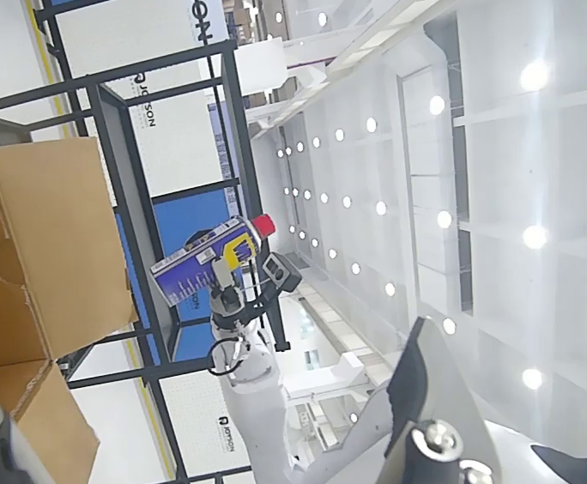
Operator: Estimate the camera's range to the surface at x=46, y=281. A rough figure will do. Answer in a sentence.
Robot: The surface at x=46, y=281 has a depth from the camera of 0.4 m.
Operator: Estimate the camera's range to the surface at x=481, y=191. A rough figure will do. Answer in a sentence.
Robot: The surface at x=481, y=191 has a depth from the camera of 6.0 m.
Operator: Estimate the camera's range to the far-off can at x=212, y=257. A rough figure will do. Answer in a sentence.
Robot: The far-off can at x=212, y=257 has a depth from the camera of 0.6 m.
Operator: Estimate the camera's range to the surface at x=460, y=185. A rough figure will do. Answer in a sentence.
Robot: The surface at x=460, y=185 has a depth from the camera of 6.3 m.
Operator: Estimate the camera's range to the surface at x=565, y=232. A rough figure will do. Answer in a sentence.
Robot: The surface at x=565, y=232 has a depth from the camera of 5.1 m.
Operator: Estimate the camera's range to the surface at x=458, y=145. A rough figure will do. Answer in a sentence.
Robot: The surface at x=458, y=145 has a depth from the camera of 6.3 m.
